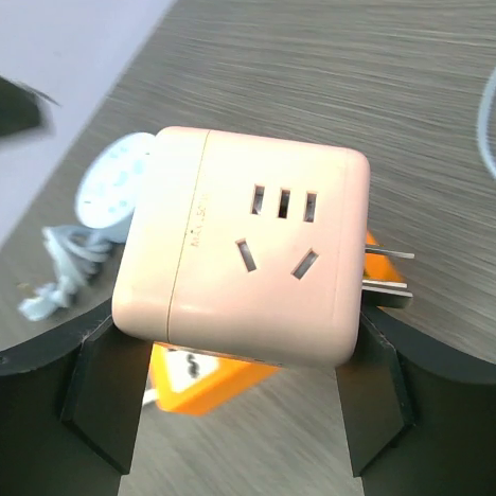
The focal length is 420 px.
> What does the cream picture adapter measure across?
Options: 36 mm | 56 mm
56 mm
